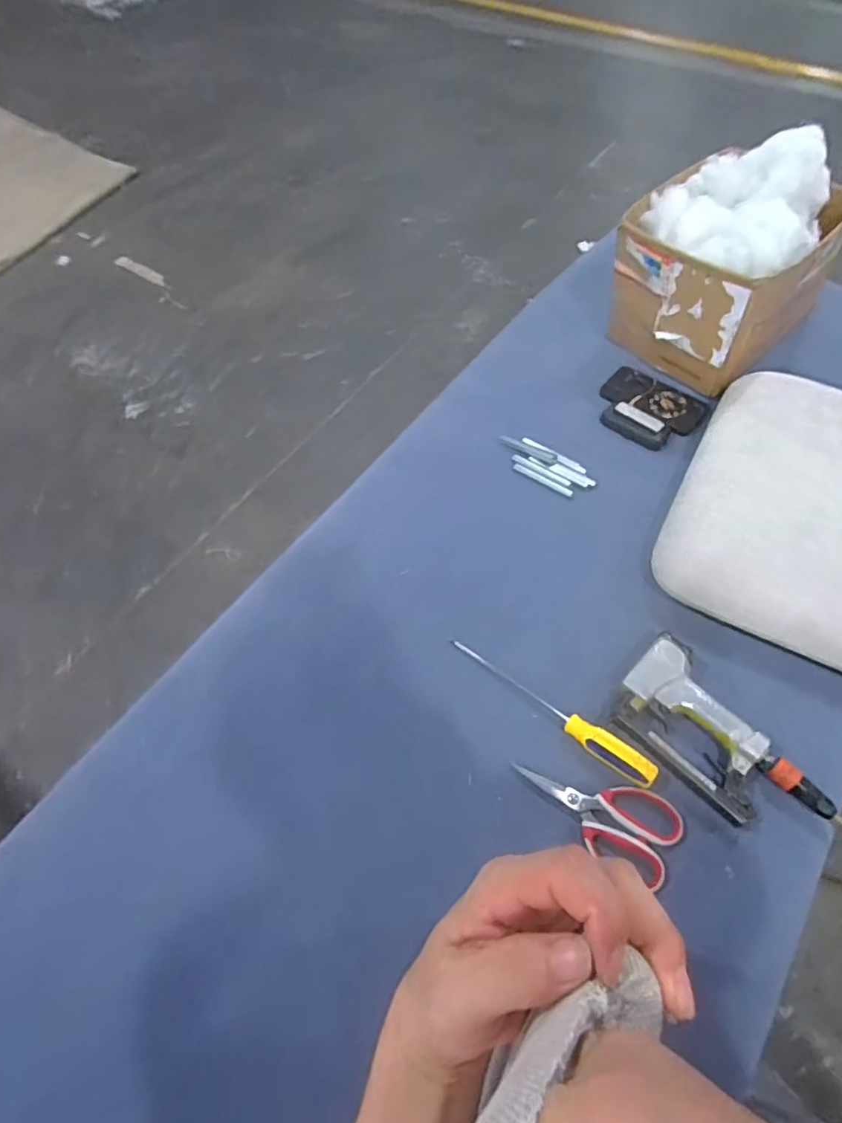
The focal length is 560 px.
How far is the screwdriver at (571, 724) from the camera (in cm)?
67.1
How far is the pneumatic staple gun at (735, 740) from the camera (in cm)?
64.3
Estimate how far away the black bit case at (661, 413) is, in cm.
91.0
